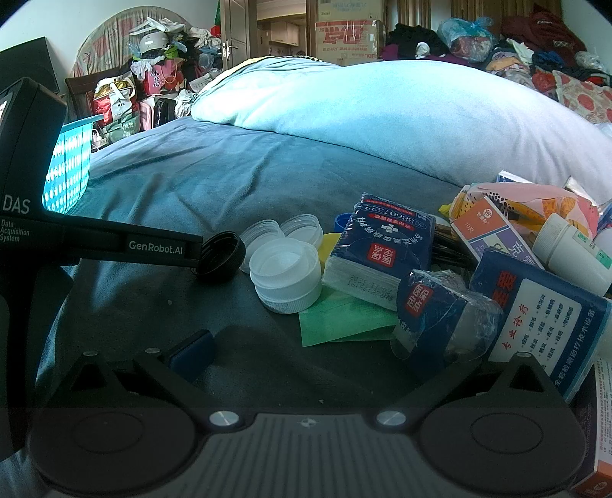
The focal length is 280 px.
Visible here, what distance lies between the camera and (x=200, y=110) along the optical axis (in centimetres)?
82.8

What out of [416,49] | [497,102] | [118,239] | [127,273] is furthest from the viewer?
[416,49]

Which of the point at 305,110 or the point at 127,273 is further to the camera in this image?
the point at 305,110

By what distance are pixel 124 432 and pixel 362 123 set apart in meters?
0.51

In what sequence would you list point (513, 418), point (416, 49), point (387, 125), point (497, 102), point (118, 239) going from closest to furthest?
1. point (513, 418)
2. point (118, 239)
3. point (497, 102)
4. point (387, 125)
5. point (416, 49)

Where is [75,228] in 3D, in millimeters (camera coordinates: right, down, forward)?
(-114, -16, 106)

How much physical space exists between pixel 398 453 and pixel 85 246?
154 millimetres

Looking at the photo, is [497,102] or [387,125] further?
[387,125]

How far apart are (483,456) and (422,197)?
34.1cm

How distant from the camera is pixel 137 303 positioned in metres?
0.17

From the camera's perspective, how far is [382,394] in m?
0.12

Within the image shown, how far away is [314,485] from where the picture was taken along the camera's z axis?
36mm

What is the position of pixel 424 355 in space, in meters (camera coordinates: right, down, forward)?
(0.054, 0.042, 0.111)

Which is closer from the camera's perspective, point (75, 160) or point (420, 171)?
point (75, 160)

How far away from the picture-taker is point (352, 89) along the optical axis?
450mm

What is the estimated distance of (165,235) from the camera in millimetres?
149

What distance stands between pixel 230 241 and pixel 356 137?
0.36 metres

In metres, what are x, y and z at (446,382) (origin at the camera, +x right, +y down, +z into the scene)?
(0.042, 0.035, 0.068)

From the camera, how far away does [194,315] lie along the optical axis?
6.73 inches

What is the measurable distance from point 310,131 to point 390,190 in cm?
27.2

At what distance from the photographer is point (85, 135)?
0.26m

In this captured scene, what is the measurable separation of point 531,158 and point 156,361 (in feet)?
1.50

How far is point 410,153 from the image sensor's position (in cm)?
40.4
